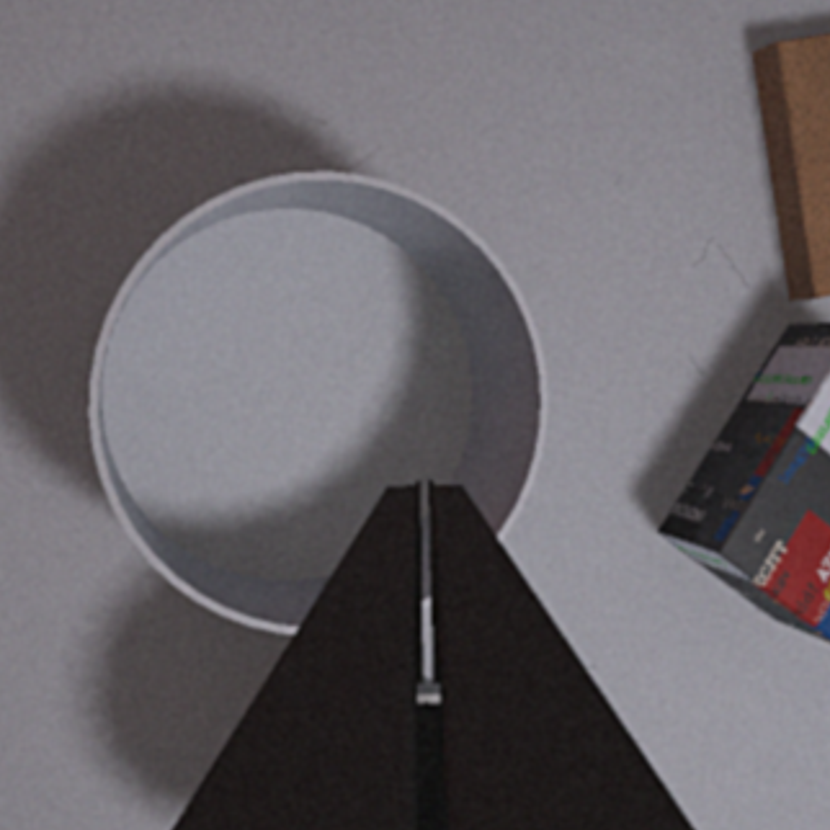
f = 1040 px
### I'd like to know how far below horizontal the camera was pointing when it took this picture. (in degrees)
Roughly 73°

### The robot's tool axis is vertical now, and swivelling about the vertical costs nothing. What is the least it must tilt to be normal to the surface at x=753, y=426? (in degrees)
Roughly 90°

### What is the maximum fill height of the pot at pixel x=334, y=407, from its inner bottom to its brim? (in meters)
Roughly 0.055 m

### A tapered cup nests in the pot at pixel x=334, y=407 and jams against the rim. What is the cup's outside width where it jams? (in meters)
Roughly 0.113 m

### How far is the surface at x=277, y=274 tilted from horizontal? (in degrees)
Roughly 0°

